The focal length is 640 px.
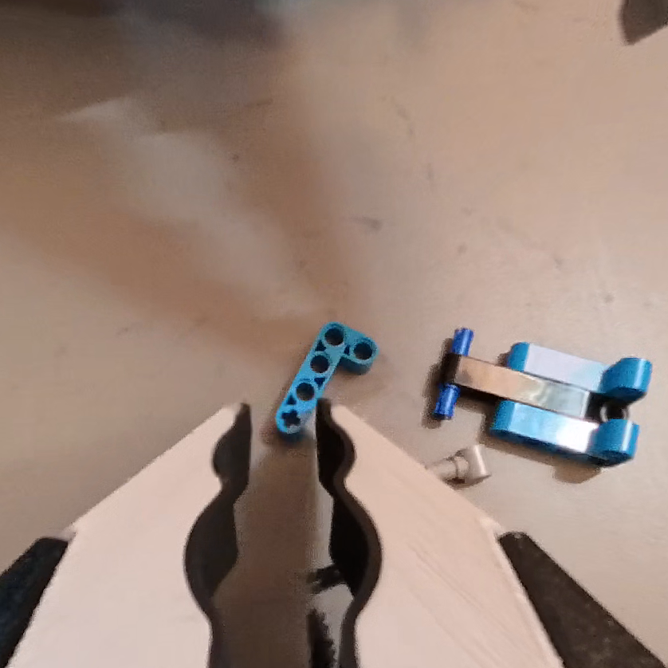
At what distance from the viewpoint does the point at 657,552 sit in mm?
156

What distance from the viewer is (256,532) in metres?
0.15

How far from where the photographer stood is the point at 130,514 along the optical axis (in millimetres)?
93

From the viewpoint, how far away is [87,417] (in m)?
0.16

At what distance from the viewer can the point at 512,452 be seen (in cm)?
16.4

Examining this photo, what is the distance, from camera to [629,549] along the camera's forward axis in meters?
0.16

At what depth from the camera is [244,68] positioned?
204mm

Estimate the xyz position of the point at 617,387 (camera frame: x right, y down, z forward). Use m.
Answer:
(0.067, 0.015, 0.160)

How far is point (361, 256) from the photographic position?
7.21 inches

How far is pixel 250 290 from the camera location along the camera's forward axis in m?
0.18
